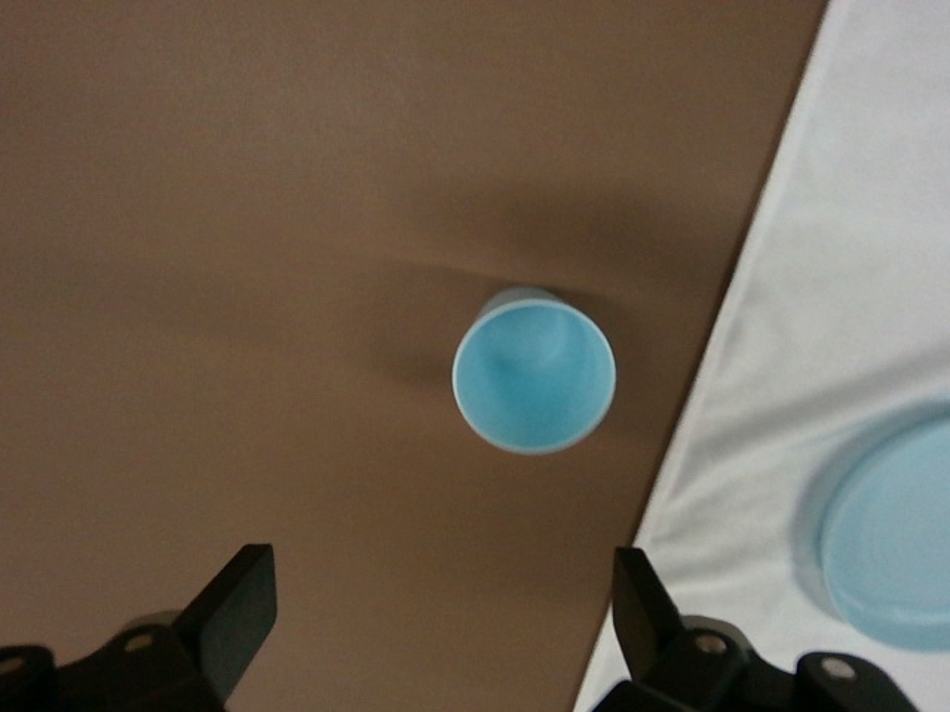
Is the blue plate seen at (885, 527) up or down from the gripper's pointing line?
down

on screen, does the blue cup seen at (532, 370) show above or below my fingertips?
above

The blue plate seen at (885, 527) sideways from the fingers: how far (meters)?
0.286 m right

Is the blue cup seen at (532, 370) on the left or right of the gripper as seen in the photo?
right

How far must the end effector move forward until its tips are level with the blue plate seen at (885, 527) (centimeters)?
21.9 cm

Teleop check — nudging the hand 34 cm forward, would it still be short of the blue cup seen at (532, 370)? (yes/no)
no

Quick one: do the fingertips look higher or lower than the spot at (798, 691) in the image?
higher

